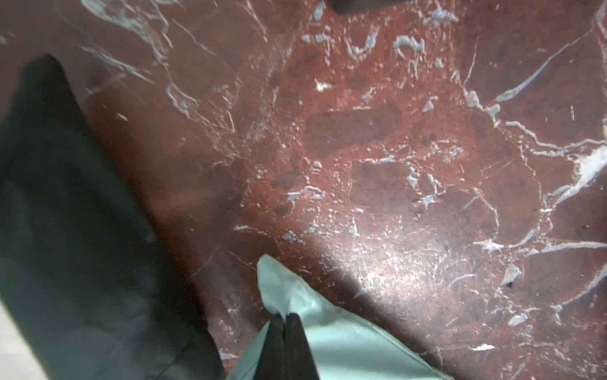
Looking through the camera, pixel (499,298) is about 0.183 m away.
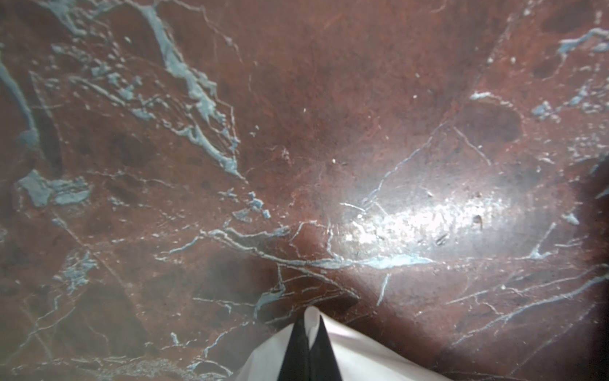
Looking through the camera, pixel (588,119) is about 0.100 m away.
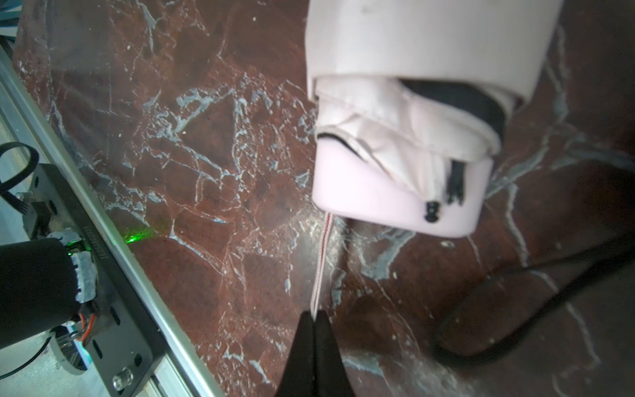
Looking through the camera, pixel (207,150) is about 0.133 m away.
